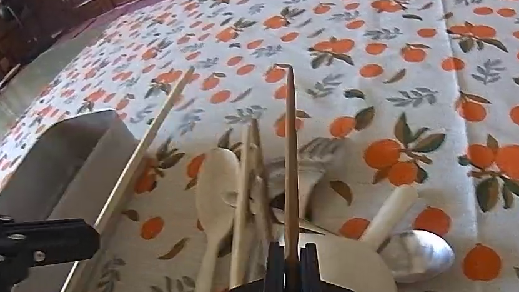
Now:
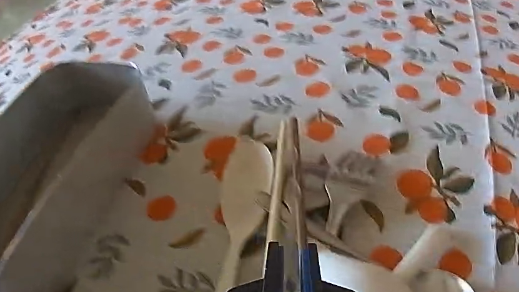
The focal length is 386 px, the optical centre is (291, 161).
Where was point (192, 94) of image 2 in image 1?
[175, 124]
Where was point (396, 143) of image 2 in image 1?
[361, 120]
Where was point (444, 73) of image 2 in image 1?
[408, 43]
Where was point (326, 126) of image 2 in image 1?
[294, 122]
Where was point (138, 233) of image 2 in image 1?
[133, 253]
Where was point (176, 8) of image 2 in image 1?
[160, 54]
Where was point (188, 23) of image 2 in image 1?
[171, 64]
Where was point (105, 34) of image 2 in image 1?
[101, 93]
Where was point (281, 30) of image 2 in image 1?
[252, 48]
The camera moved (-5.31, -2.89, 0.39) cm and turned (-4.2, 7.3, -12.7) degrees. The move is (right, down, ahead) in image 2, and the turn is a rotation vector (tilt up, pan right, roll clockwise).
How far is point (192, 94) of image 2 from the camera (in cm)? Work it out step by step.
In image 1: (175, 124)
Lens distortion: small
Corrected for the turn = (175, 124) rotated by (4.2, -7.3, 12.7) degrees = (133, 61)
Shift in x = 133 - 192 = -59 px
Pixels from centre = 133 - 291 = -158 px
Depth = (focal length * move right - pixels from centre * move ahead) / shift = (386 * (-5.31) - (-158) * 0.39) / (-59) = (-2049.66 - (-61.62)) / (-59) = -1988.04 / (-59) = 33.7 cm
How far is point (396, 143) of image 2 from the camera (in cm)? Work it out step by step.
In image 1: (361, 120)
Lens distortion: small
Corrected for the turn = (361, 120) rotated by (4.2, -7.3, 12.7) degrees = (322, 103)
Shift in x = 322 - 396 = -74 px
Pixels from centre = 322 - 291 = 31 px
Depth = (focal length * move right - pixels from centre * move ahead) / shift = (386 * (-5.31) - 31 * 0.39) / (-74) = (-2049.66 - 12.09) / (-74) = -2061.75 / (-74) = 27.9 cm
